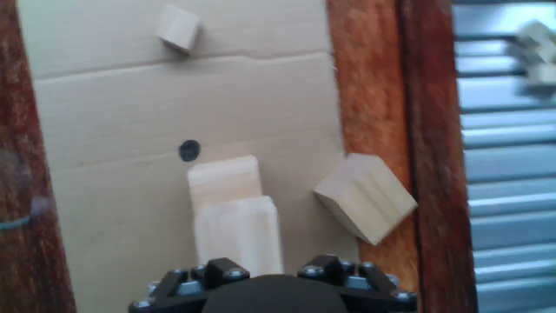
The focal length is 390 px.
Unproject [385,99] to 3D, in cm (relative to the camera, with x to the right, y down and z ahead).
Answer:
(11.1, -5.7, 41.7)

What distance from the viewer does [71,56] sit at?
374mm

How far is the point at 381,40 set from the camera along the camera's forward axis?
412 millimetres

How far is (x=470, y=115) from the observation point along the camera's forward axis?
0.431 meters

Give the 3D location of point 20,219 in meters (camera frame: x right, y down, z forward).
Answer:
(-0.255, 0.065, 0.386)

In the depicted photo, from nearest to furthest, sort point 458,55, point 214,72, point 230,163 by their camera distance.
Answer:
1. point 230,163
2. point 214,72
3. point 458,55

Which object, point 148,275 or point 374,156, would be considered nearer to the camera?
point 374,156

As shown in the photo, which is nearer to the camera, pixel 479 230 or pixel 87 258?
pixel 87 258

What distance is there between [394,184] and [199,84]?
210 millimetres

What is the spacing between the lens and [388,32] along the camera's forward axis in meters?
0.412

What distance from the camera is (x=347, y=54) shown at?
0.409 m

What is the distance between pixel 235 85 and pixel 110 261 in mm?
215

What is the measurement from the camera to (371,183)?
0.357 metres

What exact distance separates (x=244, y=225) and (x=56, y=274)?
23.5 cm

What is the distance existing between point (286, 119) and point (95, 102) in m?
0.186

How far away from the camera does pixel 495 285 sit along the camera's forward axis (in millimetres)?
452

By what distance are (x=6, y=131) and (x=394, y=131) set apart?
0.388 m

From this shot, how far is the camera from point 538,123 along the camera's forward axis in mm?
442

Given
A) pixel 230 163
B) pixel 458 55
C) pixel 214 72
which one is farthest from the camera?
pixel 458 55

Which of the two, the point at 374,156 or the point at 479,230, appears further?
the point at 479,230

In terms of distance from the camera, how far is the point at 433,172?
16.96 inches

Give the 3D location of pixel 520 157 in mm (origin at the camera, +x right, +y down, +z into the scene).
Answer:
(270, 5, 443)

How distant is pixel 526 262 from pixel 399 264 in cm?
15.4
